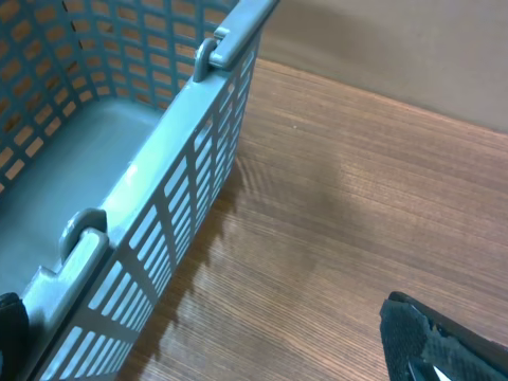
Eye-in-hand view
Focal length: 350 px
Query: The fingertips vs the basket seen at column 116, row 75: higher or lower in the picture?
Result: lower
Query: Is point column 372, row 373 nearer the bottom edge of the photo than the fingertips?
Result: yes
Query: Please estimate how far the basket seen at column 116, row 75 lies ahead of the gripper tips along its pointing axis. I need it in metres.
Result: about 0.403 metres
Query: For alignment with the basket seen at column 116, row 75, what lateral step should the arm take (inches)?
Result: left by 4.7 inches
